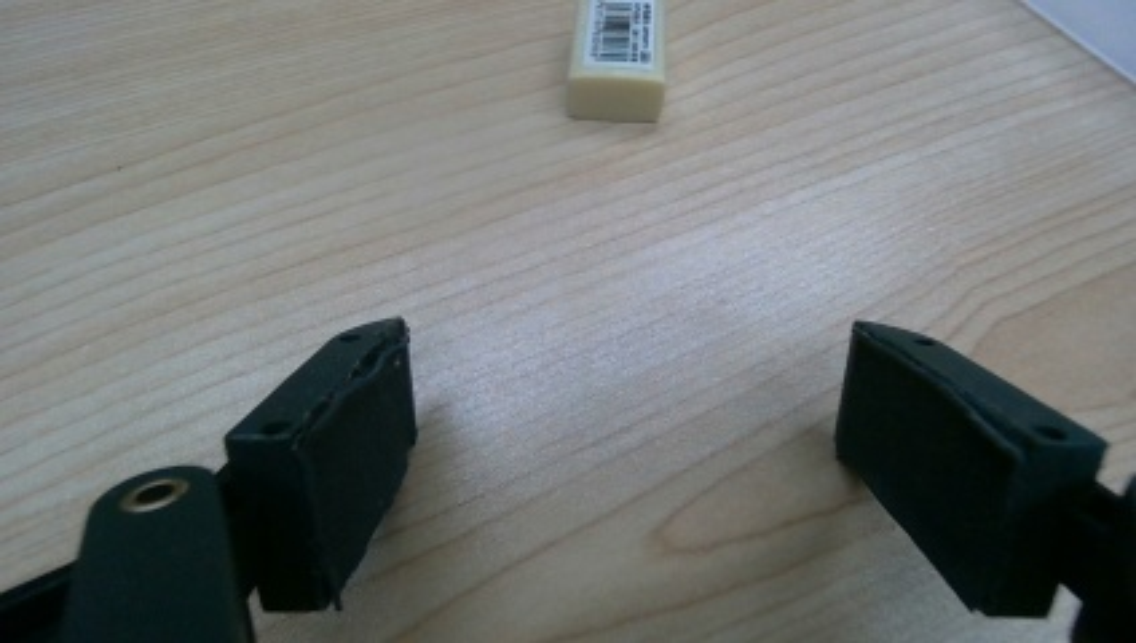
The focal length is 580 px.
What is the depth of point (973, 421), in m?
0.064
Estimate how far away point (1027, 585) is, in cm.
6.3
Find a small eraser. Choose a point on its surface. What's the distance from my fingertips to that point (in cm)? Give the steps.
Where the fingertips would meet: at (617, 360), depth ≈ 11.4 cm
Small eraser: at (617, 73), depth ≈ 13.0 cm
Forward = object depth - fingertip depth = 13.0 - 11.4 = 1.6 cm
Right of the fingertips ≈ 0.1 cm
Down from the fingertips ≈ -6.3 cm
Straight-line distance = √(forward² + right² + down²) = √(1.6² + 0.1² + (-6.3)²) = 6.5 cm
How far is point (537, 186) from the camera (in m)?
0.132
